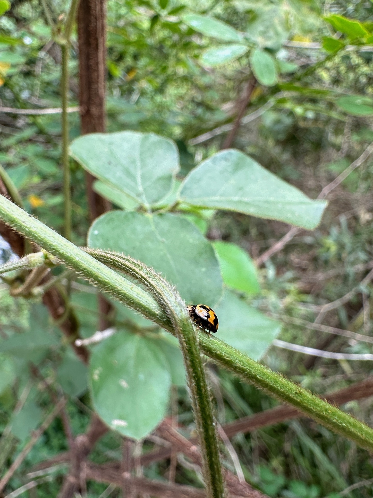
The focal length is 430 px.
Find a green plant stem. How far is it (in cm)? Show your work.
Pixel: (65, 139)
Endpoints: (63, 43), (68, 239)
Span in the image = √((68 - 63)² + (239 - 43)²) = 196 px
Real span ≈ 7.8 cm
Depth = focal length × real span / span in the image = 430 × 7.8 / 196 = 17.1 cm
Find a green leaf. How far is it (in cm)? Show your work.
Pixel: (249, 191)
Endpoints: (189, 173), (322, 212)
Span in the image = √((322 - 189)² + (212 - 173)²) = 139 px
Real span ≈ 5.4 cm
Depth = focal length × real span / span in the image = 430 × 5.4 / 139 = 16.7 cm
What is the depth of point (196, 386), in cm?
9.3
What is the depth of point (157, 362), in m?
0.20
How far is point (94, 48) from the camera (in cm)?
17.9
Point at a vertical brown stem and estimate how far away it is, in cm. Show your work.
Pixel: (240, 112)
Endpoints: (225, 148), (253, 77)
Span in the image = √((253 - 225)² + (148 - 77)²) = 76 px
Real span ≈ 4.8 cm
Depth = focal length × real span / span in the image = 430 × 4.8 / 76 = 27.2 cm
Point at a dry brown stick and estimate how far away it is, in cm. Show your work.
Pixel: (55, 401)
Endpoints: (32, 363), (73, 447)
Span in the image = √((73 - 32)² + (447 - 363)²) = 93 px
Real span ≈ 6.2 cm
Depth = focal length × real span / span in the image = 430 × 6.2 / 93 = 28.7 cm
